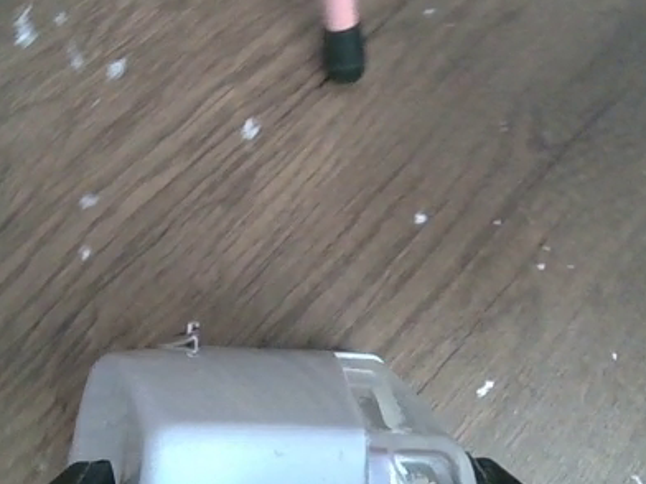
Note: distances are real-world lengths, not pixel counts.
The spot at pixel 513,190 lies at a distance from the spot at pixel 76,157 of about 196 mm.
Measured point to point, the spot at pixel 42,404 and the spot at pixel 356,23 are 204 mm apart.
Seen from the camera, the spot at pixel 513,190 lies at a depth of 302 mm.
